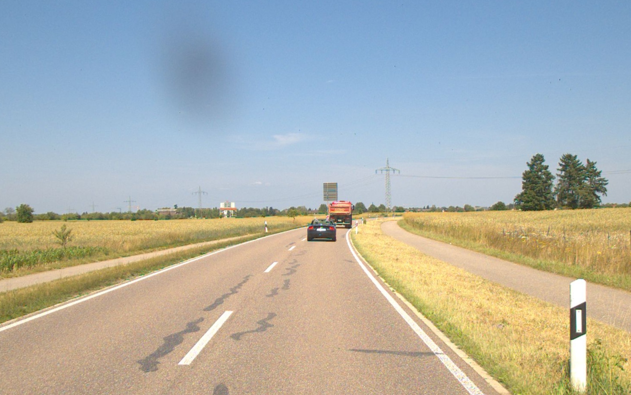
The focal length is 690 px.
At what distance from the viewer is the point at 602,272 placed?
67.7 feet

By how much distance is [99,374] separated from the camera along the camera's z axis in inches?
264

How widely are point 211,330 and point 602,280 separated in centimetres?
1324

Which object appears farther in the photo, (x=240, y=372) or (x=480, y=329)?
(x=480, y=329)

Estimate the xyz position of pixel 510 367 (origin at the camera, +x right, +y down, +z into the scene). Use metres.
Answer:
(1.96, 1.62, 6.89)

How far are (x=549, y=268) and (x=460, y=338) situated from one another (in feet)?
50.9

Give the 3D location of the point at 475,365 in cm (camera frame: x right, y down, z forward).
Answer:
(170, 170, 731)

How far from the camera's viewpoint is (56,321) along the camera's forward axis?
10122mm

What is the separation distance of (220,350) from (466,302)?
587 cm

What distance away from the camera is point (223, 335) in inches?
349

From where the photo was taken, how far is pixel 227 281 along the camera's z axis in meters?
16.1

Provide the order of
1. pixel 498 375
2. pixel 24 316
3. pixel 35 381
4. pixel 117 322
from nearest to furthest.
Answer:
1. pixel 35 381
2. pixel 498 375
3. pixel 117 322
4. pixel 24 316

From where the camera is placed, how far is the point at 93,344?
8.21m

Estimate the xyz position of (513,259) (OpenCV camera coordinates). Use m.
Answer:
(7.95, 2.39, 27.66)

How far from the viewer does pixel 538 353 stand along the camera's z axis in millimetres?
7361

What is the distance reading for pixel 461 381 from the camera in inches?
254

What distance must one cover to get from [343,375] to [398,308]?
17.1 ft

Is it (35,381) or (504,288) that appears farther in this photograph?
(504,288)

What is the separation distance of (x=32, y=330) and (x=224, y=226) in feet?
229

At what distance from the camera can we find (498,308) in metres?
11.8

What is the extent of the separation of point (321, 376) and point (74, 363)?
8.55 feet

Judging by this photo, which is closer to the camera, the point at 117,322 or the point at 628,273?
the point at 117,322

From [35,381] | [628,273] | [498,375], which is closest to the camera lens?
[35,381]
